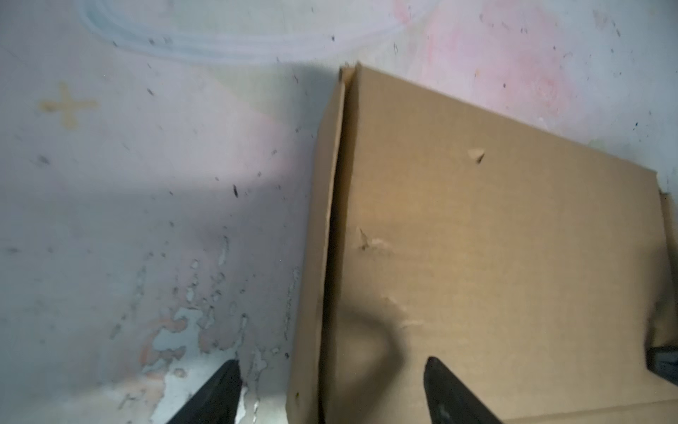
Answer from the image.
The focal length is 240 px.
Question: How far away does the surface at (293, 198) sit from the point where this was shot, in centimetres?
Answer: 15.7 cm

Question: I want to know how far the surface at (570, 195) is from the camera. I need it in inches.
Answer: 6.1 in

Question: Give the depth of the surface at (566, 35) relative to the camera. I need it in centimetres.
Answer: 27.0 cm

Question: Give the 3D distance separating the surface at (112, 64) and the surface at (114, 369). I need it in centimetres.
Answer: 15.6 cm

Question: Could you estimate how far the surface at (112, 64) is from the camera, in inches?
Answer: 5.3 in

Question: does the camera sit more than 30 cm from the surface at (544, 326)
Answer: nope

